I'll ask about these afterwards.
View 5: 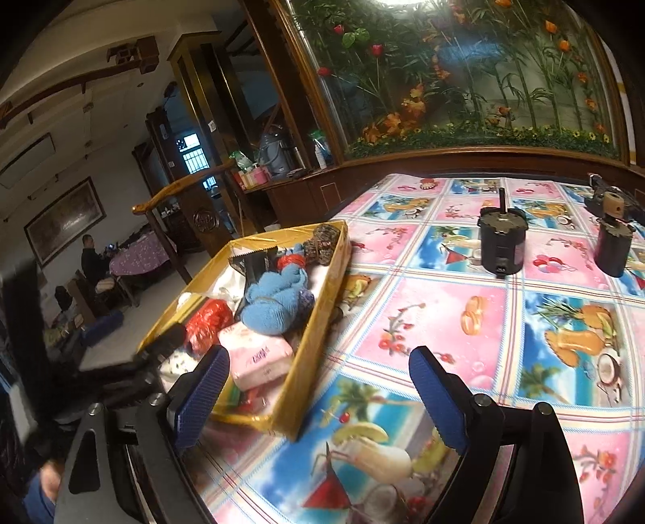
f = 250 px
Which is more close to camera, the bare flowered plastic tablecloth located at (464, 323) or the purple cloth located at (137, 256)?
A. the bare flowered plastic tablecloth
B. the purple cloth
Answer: A.
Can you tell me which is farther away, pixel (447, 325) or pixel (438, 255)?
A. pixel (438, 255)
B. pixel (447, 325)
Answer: A.
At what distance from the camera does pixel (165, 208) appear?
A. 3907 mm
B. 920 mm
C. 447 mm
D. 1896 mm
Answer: A.
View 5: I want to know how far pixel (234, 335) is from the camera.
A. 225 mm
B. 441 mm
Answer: A.
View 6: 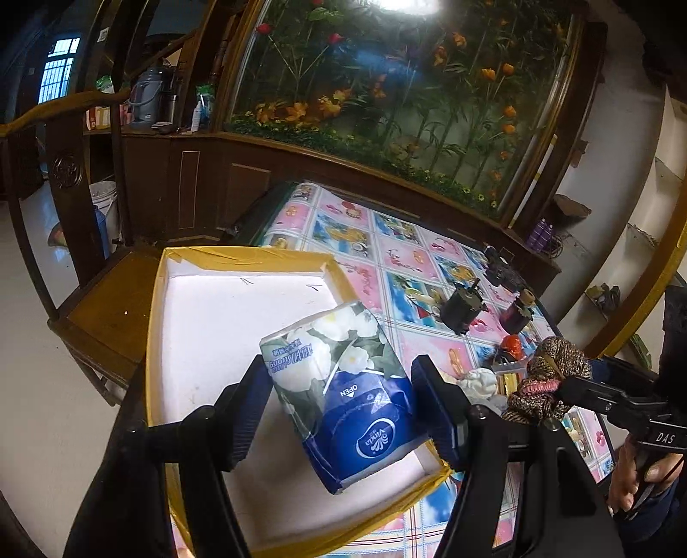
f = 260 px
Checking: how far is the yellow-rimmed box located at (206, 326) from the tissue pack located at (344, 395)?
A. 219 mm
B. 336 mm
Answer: A.
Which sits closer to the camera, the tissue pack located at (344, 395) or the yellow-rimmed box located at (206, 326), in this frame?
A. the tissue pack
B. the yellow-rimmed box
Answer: A.
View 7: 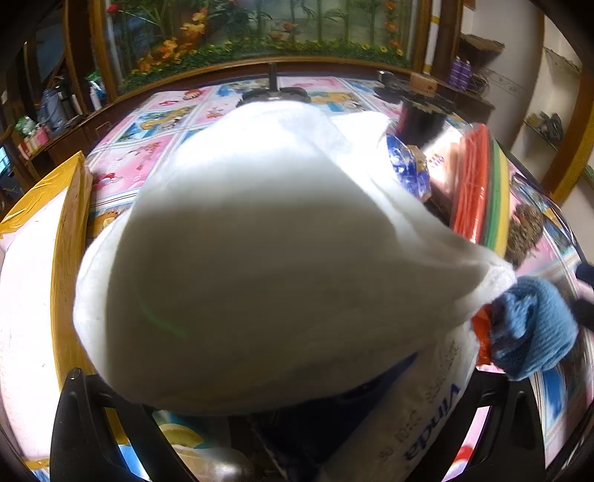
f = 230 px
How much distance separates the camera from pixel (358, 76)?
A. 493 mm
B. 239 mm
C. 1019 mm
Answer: A.
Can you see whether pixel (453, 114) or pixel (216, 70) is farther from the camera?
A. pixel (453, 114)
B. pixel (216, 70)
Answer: B.
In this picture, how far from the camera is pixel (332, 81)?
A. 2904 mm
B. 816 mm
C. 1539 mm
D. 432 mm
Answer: D.
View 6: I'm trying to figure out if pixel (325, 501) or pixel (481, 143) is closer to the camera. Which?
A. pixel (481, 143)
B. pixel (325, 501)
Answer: B.
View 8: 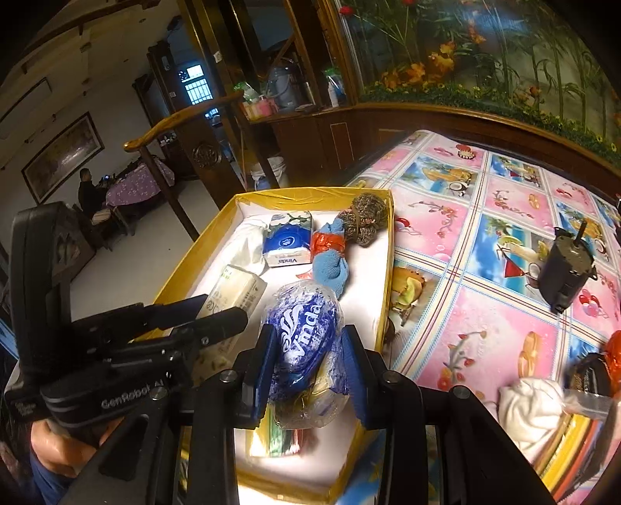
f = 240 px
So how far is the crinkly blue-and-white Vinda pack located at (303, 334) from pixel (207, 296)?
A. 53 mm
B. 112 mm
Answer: B.
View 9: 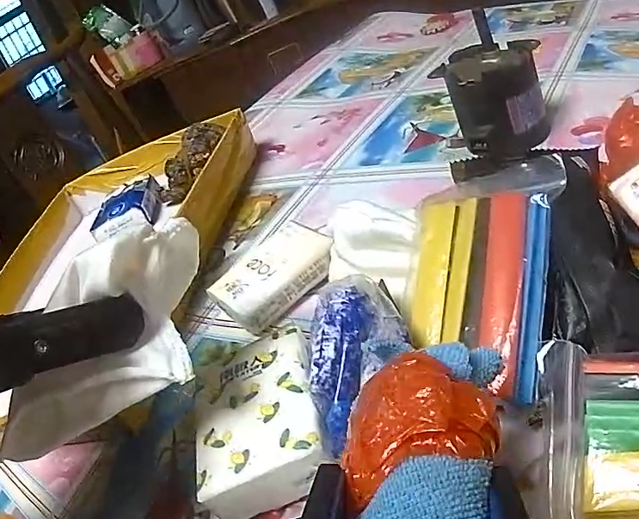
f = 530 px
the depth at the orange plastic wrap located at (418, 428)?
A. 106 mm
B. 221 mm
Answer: A.
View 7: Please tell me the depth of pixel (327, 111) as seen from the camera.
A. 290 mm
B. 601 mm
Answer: A.
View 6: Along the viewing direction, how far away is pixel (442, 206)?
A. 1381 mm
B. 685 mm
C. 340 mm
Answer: A.
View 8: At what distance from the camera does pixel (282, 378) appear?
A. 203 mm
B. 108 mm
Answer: B.
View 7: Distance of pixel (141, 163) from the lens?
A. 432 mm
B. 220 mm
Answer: B.
